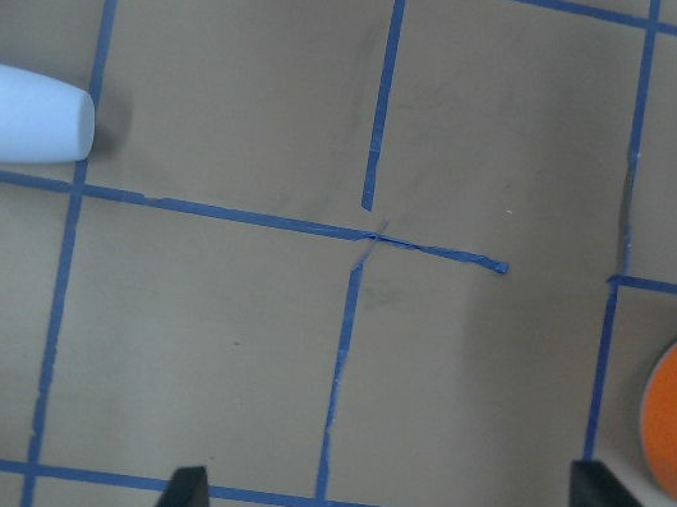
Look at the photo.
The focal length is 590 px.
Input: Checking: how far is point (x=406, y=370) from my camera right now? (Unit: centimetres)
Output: It's roughly 52.7 cm from the lens.
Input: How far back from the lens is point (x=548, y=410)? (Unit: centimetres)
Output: Depth: 53.9 cm.
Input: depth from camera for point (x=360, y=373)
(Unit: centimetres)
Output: 52.3 cm or so.
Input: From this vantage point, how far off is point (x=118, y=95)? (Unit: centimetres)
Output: Roughly 50.7 cm.
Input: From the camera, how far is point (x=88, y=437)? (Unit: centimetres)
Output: Roughly 50.0 cm from the viewpoint.
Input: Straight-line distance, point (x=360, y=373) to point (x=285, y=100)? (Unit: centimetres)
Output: Roughly 24.9 cm.
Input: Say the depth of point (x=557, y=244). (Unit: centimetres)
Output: About 54.2 cm from the camera.
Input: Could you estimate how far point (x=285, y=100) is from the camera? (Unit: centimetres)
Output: 52.0 cm or so.
